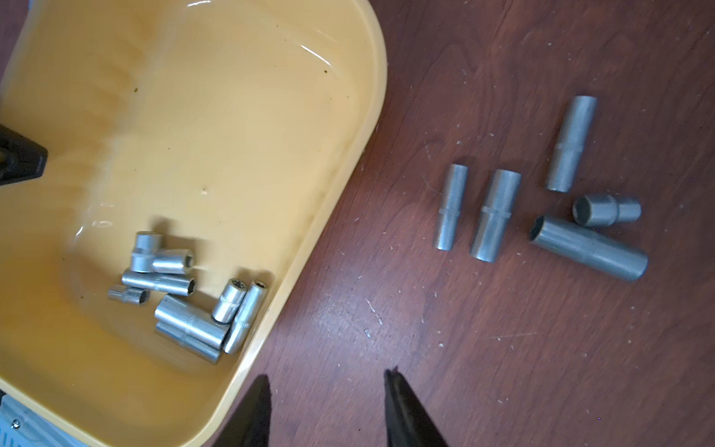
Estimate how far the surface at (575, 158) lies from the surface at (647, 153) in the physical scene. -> About 3.6 cm
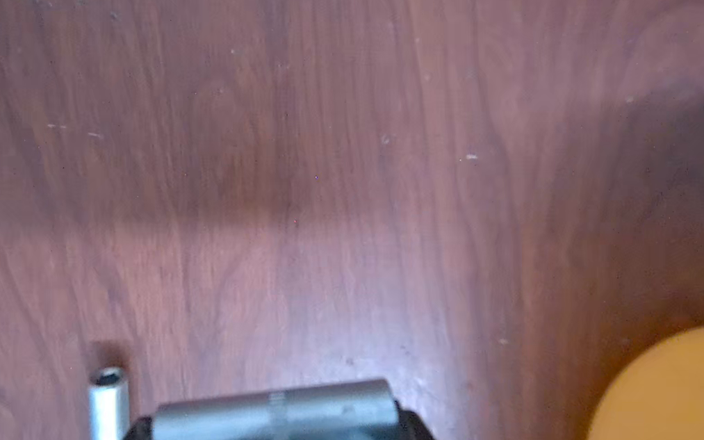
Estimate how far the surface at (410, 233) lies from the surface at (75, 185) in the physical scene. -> About 10.5 cm
